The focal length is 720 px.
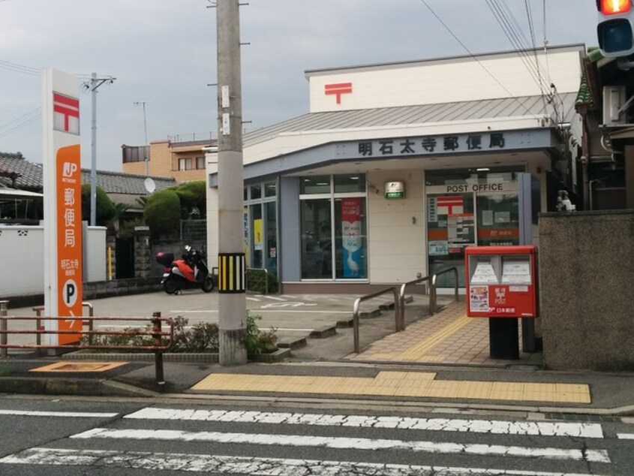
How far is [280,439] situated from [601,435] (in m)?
3.16

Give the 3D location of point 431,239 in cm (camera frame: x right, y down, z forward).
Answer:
(326, 3, 2045)

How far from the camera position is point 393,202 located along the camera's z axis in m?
20.8

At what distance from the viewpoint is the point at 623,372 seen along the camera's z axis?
9.35 metres

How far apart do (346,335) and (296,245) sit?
818 centimetres

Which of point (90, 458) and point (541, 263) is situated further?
point (541, 263)

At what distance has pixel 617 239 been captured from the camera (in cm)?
939

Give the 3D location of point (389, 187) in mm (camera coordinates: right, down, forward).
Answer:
(2086, -1452, 20517)

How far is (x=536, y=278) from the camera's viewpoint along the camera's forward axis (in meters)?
10.4

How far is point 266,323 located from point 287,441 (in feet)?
26.2

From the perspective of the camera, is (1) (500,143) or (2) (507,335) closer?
(2) (507,335)

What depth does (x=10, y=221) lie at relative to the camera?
23.1 m

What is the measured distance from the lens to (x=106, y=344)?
1213 cm

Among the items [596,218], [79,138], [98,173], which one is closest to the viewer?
[596,218]

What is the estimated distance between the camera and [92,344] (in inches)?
481

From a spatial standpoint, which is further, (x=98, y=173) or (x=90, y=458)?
(x=98, y=173)

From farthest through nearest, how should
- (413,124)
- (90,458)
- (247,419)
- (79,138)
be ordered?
(413,124) > (79,138) > (247,419) > (90,458)

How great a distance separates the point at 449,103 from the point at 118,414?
1842 cm

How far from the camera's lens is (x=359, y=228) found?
21141 mm

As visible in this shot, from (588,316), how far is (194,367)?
18.5ft

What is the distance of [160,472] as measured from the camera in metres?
6.07

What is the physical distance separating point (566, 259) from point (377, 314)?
6.81 metres

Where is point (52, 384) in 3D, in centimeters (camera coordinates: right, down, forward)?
(-357, 197, 968)
